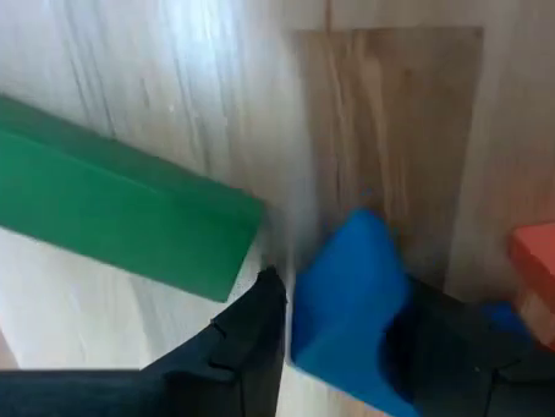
Taking the small blue block located at column 341, row 311 as reference, the green bar appears on the left side in the photo.
The vertical direction in the image that takes the gripper away from the green bar is down.
Toward the green bar, the small blue block located at column 341, row 311 must move in the image in this vertical direction: up.
